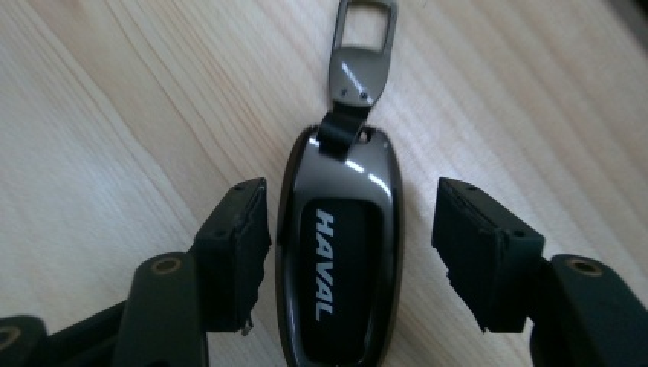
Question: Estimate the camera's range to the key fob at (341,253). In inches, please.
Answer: 4.1 in.

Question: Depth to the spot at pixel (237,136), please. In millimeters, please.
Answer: 123 mm.

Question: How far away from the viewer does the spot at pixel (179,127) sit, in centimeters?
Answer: 12.3 cm.

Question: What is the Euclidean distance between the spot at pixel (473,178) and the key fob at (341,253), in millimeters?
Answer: 57 mm.

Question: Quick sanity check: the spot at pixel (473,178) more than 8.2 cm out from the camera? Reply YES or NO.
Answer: YES.

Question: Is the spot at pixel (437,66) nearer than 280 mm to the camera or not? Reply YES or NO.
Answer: YES.

